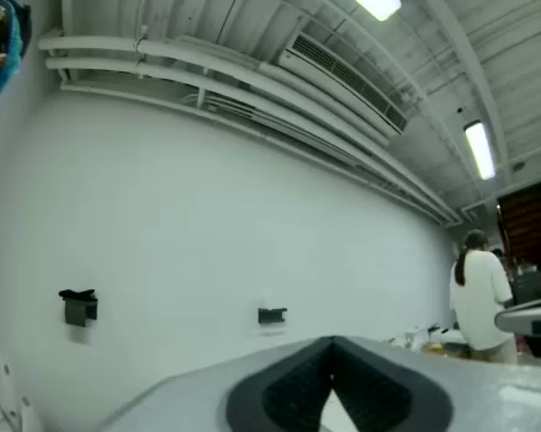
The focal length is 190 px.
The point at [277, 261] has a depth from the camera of 1.46 meters.
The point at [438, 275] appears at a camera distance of 2.49 meters.
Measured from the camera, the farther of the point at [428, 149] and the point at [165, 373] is the point at [428, 149].
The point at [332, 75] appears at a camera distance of 1.35 meters.
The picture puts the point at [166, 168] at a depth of 1.42 meters.
